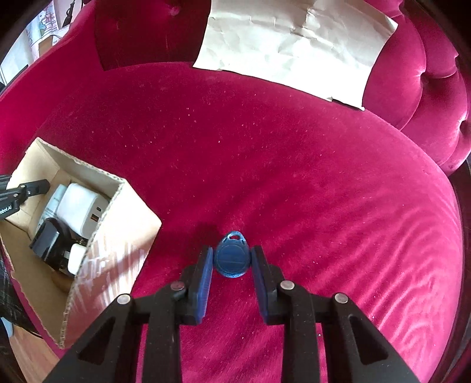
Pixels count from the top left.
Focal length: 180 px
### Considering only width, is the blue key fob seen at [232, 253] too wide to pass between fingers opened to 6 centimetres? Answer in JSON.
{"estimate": false}

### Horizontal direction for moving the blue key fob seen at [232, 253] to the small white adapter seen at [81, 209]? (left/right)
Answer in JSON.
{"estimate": "left"}

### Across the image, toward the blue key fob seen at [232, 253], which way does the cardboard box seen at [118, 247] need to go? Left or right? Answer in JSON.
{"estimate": "right"}

